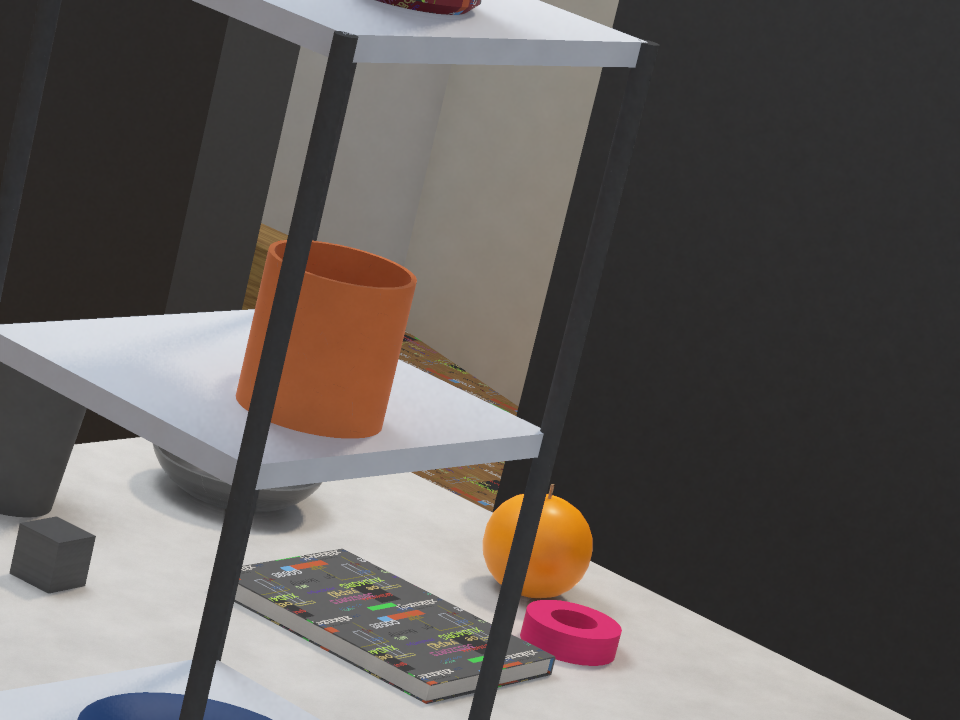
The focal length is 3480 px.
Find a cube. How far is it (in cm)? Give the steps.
Position in the image: (52, 554)
Edge pixels: (15, 547), (89, 562)
Size in pixels = √((89 - 15)² + (562 - 547)²) = 76 px
Actual size ≈ 4.7 cm
Depth = focal length · actual size / size in pixels = 3480 · 4.7 / 76 = 215.2 cm
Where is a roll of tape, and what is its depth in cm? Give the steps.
Position in the image: (571, 632)
Edge pixels: (524, 621), (617, 644)
Size in pixels = √((617 - 524)² + (644 - 621)²) = 96 px
Actual size ≈ 6.3 cm
Depth = focal length · actual size / size in pixels = 3480 · 6.3 / 96 = 228.4 cm
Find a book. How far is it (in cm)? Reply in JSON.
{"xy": [382, 624], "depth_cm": 221.3}
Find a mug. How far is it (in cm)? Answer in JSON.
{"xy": [334, 341], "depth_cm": 179.0}
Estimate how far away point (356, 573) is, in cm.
229.5
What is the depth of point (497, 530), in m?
2.347
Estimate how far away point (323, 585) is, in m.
2.257
